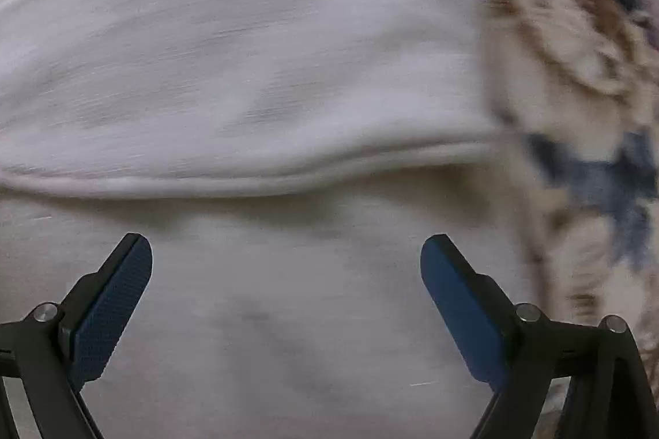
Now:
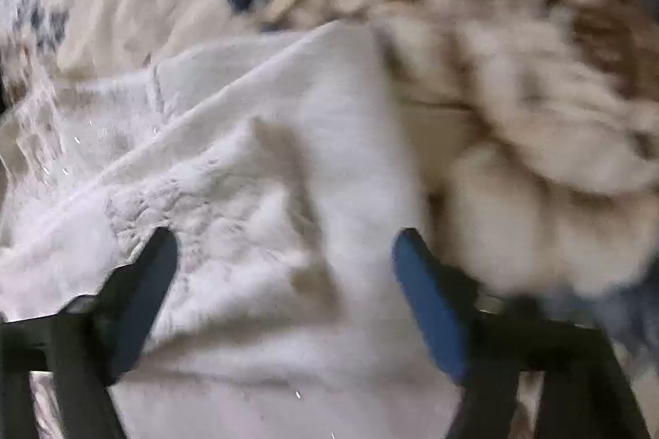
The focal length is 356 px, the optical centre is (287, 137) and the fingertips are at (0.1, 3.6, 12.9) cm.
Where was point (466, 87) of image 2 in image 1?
out of view
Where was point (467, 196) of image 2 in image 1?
[502, 46]
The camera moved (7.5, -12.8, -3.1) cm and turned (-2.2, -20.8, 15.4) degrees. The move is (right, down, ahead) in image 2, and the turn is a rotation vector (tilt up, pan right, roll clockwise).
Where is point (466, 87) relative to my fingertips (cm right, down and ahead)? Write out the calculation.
Same point in image 1: out of view, so can't triangulate
Depth by eye ~ 15.8 cm
Right of the camera ~ 8.8 cm
Down from the camera ~ -2.4 cm
Offset = (right, down, depth) - fingertips = (8.8, -2.4, 15.8) - (0.1, 3.6, 12.9) = (8.7, -6.0, 2.9) cm
Is that point where the fingertips would close? no
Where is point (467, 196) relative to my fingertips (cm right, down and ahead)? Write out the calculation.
Same point in image 1: (502, 46)
Lens distortion: too large to triangulate
Depth by eye ~ 15.6 cm
Right of the camera ~ 8.8 cm
Down from the camera ~ 2.9 cm
Offset = (right, down, depth) - fingertips = (8.8, 2.9, 15.6) - (0.1, 3.6, 12.9) = (8.7, -0.7, 2.7) cm
Is that point where the fingertips would close? no
